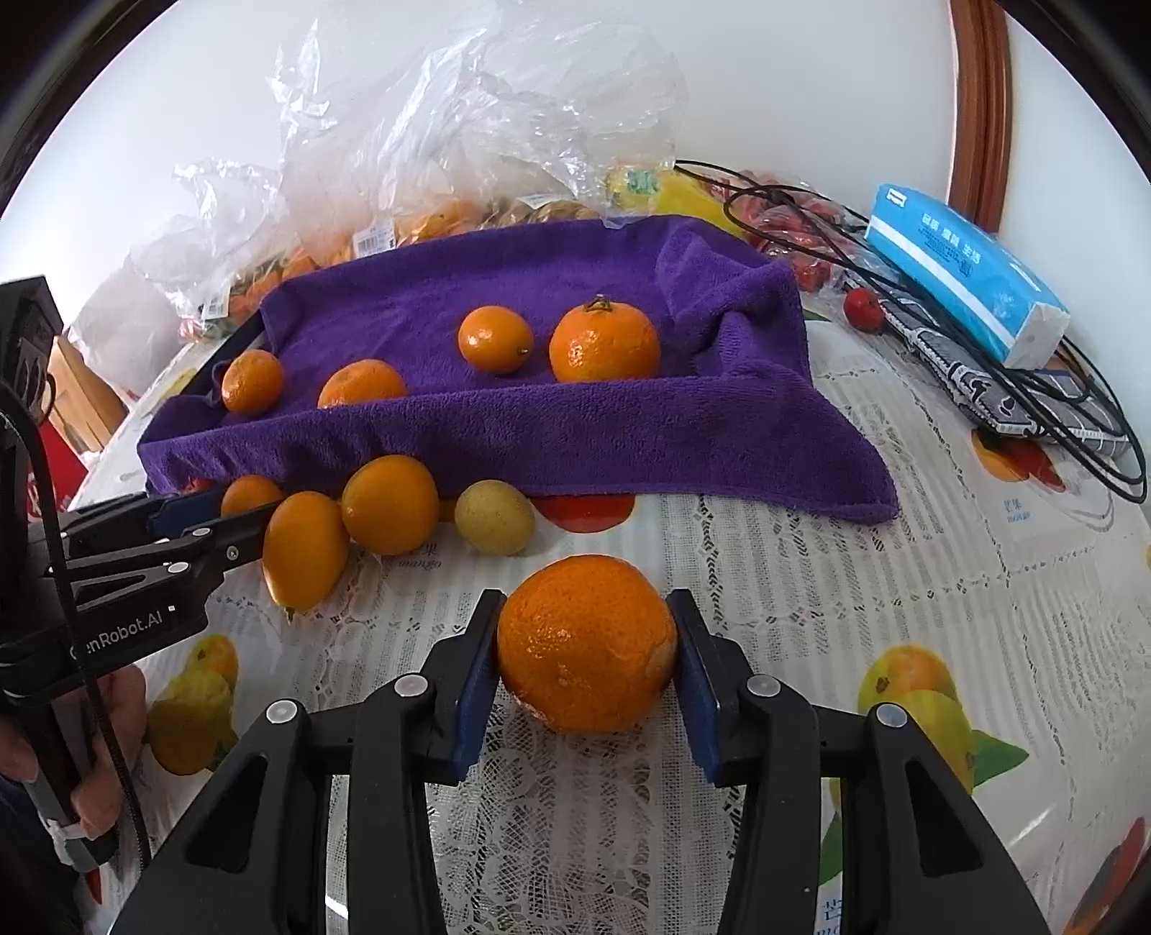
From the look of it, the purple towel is 10.7 in from the camera.
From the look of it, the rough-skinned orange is 3.4 in from the camera.
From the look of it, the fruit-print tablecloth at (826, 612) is 4.7 in from the camera.
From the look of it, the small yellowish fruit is 5.3 in from the camera.
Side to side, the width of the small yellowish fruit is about 1.1 in.
